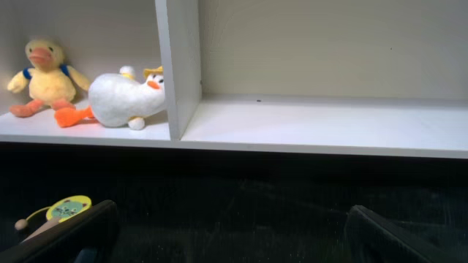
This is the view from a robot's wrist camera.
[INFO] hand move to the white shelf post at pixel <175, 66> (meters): left by 0.08 / up by 0.01 / forward by 0.23
